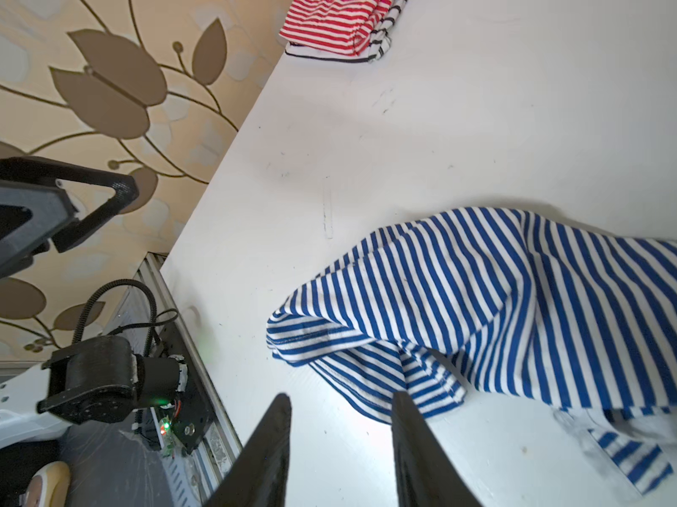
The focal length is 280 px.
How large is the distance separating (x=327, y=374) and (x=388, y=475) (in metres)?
0.097

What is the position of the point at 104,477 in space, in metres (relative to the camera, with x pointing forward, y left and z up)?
(0.493, 0.399, -0.357)

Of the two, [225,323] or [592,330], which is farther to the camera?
[225,323]

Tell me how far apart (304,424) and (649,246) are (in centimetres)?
33.1

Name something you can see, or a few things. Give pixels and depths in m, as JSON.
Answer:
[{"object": "striped hem", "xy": [518, 316], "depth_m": 0.191}]

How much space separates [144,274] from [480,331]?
2.216 ft

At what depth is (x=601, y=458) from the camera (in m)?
0.188

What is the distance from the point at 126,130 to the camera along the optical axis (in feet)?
1.701

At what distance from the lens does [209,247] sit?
20.29 inches

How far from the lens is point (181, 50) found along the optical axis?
1.692 ft

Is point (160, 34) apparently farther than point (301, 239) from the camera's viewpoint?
Yes

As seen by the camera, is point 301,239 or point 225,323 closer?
point 301,239

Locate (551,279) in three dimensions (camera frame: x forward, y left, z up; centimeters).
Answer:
(19.7, -14.8, -1.7)

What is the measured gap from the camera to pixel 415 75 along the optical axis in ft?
1.172

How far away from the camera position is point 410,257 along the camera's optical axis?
227 mm

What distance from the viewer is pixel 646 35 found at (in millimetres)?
234

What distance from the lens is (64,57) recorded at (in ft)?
1.406

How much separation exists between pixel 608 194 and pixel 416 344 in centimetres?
18.7
